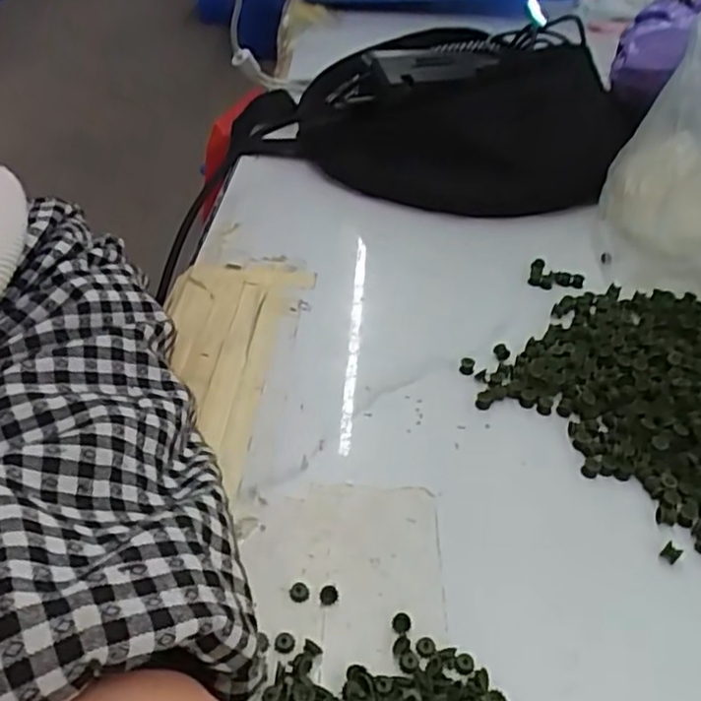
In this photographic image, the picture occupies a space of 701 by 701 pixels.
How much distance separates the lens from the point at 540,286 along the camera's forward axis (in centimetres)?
42.1

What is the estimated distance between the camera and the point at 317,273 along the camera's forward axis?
1.382ft

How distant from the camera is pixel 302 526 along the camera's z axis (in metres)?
0.287

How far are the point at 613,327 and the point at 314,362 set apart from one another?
0.168 metres

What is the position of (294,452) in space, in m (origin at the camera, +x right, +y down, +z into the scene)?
(-0.025, 0.047, 0.317)

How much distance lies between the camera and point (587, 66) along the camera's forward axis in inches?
20.66

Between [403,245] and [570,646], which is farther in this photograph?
[403,245]

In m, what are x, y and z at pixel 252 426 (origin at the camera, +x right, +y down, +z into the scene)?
(-0.046, 0.036, 0.327)

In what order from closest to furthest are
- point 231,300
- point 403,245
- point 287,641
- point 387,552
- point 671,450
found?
point 287,641
point 387,552
point 671,450
point 231,300
point 403,245

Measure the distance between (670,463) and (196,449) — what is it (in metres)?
0.209

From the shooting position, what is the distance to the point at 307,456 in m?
0.317

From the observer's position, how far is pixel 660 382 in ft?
1.113

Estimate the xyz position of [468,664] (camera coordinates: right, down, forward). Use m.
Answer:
(0.042, 0.111, 0.245)

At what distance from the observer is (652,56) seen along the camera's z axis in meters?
0.555

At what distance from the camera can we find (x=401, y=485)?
1.006ft

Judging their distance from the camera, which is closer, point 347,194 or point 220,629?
point 220,629

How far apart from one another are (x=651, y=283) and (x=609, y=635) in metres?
0.234

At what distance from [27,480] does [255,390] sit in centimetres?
15.9

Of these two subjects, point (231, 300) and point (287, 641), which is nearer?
point (287, 641)

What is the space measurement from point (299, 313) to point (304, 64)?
1.408ft

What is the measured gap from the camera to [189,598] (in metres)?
0.165

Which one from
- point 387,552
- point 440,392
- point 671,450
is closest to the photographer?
point 387,552

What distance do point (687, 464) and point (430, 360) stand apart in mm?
131
